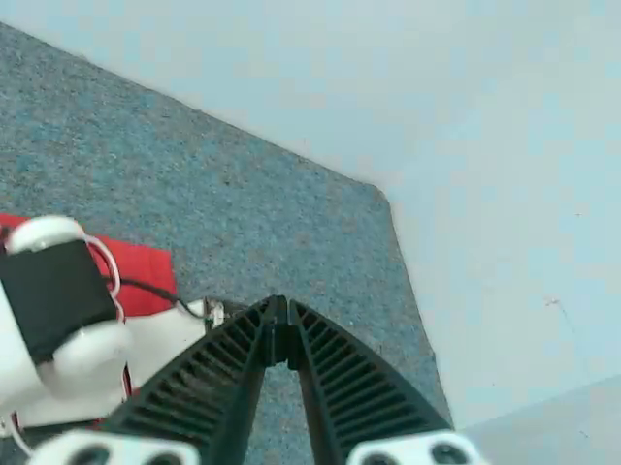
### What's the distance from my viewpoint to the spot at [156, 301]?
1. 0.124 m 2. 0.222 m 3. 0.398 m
3

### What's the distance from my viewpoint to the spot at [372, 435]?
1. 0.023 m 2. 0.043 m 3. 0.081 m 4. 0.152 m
3

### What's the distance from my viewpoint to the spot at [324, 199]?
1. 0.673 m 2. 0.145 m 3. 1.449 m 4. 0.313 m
1

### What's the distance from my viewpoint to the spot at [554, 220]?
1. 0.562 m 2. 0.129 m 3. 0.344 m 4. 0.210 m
1

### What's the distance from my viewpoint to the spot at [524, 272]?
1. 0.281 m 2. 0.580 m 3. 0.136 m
2

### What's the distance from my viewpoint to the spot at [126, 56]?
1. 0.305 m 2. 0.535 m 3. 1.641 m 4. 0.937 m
2

